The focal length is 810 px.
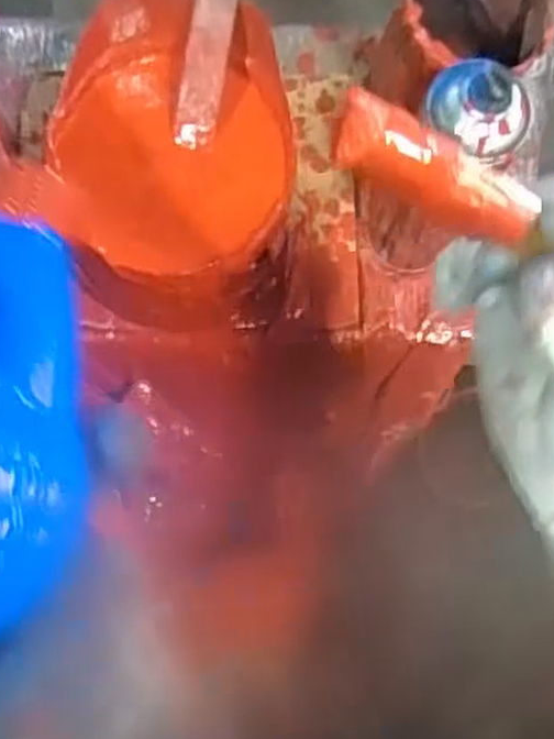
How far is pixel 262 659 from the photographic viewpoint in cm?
68.6

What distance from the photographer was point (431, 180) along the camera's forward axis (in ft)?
0.86

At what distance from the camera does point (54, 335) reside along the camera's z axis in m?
0.22

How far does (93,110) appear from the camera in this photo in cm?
54.9

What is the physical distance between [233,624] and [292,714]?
0.10 metres

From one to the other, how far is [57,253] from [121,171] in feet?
1.10

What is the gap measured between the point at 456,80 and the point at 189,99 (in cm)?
16.2

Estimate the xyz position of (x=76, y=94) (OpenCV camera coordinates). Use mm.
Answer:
(-128, -167, 543)

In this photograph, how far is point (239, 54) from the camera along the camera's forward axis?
57.1 centimetres

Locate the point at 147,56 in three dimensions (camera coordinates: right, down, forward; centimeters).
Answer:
(-8.5, -19.4, 56.2)

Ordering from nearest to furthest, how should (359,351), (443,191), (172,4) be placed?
1. (443,191)
2. (172,4)
3. (359,351)

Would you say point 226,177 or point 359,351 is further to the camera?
point 359,351

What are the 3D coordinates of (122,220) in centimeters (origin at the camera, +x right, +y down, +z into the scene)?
(-10.0, -9.1, 53.7)

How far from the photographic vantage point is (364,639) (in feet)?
2.25

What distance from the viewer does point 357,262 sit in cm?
63.9

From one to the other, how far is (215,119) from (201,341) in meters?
0.15

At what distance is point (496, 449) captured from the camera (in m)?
0.36

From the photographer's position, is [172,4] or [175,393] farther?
[175,393]

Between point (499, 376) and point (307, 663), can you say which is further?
point (307, 663)

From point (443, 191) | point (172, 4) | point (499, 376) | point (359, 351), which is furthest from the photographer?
point (359, 351)

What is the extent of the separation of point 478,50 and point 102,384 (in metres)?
0.38

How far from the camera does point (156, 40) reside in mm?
556

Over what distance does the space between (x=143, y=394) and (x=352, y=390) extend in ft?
0.57
